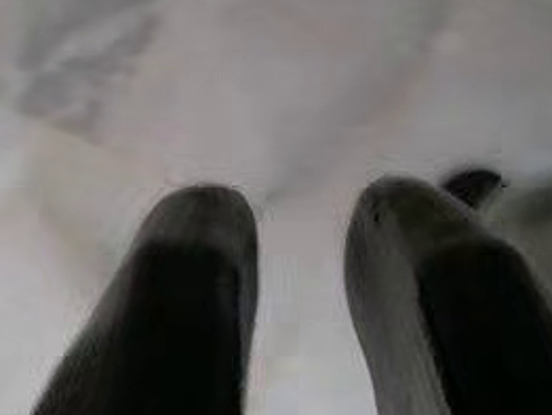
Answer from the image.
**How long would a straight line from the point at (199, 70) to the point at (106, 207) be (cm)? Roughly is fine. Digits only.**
14

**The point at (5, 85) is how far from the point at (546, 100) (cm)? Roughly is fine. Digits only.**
44

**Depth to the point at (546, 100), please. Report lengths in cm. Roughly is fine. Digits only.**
63

